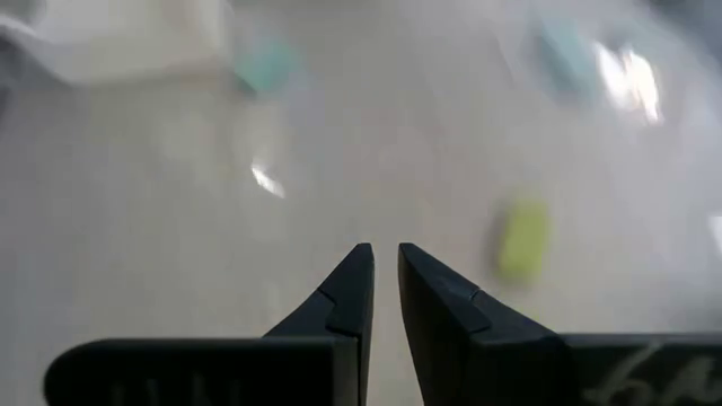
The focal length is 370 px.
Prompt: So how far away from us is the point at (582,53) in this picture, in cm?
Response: 36.7

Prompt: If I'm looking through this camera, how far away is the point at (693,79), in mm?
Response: 347

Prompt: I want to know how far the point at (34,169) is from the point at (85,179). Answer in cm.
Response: 5.2

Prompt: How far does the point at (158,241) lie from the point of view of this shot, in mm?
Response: 286

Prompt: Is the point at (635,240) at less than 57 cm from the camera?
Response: Yes

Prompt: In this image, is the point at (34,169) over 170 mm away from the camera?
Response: Yes

